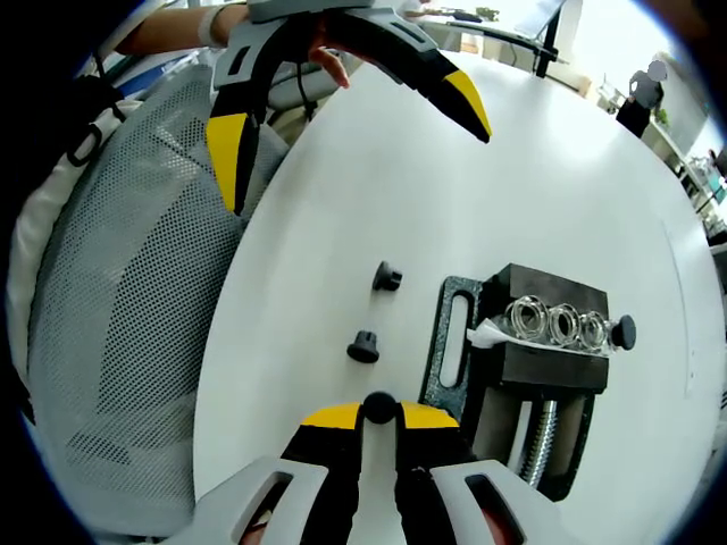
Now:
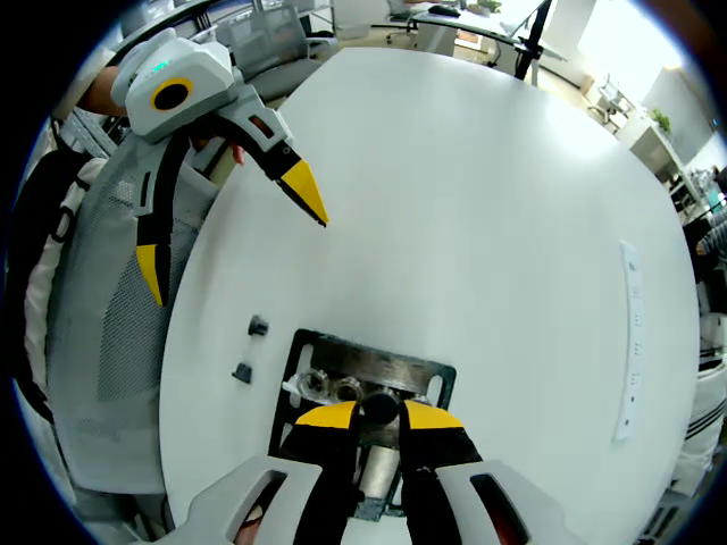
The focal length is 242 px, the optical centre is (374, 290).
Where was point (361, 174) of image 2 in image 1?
[463, 136]
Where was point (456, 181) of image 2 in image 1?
[542, 152]
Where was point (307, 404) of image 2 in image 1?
[468, 375]
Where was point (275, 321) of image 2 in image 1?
[409, 272]
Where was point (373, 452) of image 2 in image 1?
[565, 408]
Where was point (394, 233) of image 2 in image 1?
[514, 187]
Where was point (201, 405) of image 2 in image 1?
[277, 409]
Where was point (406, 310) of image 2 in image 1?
[546, 256]
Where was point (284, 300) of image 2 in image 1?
[417, 245]
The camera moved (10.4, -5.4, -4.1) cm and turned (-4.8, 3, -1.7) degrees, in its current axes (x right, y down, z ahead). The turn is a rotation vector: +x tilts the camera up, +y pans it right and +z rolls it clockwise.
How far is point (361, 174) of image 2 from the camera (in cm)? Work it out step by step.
Same point in image 1: (463, 136)
Lens distortion: too large to triangulate
Depth ≈ 24.1 cm
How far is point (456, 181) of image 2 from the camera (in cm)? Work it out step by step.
Same point in image 1: (542, 152)
Lens distortion: too large to triangulate
Depth ≈ 23.8 cm
